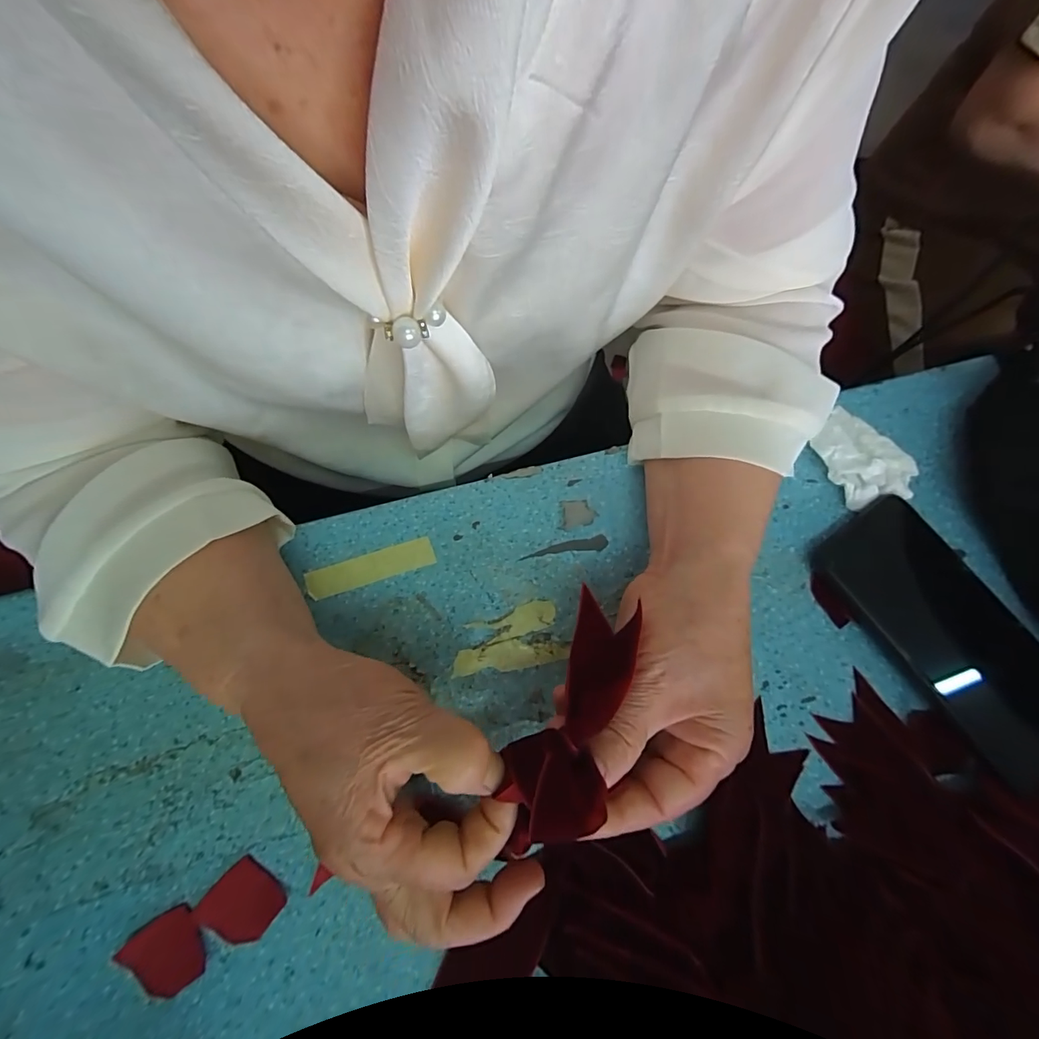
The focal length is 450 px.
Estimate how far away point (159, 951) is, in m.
0.220
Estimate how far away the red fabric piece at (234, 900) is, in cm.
22.9
